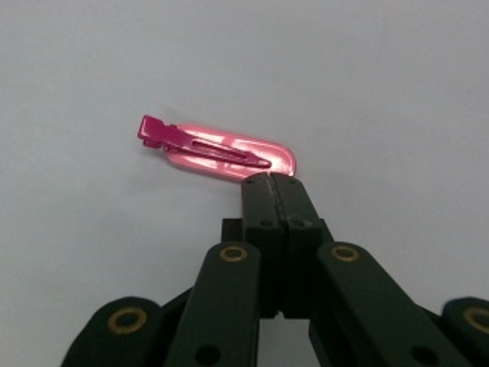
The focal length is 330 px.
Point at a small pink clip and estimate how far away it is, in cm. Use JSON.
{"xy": [225, 155], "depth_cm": 11.4}
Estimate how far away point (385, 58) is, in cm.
12.4
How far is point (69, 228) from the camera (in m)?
0.114
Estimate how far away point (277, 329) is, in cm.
10.2
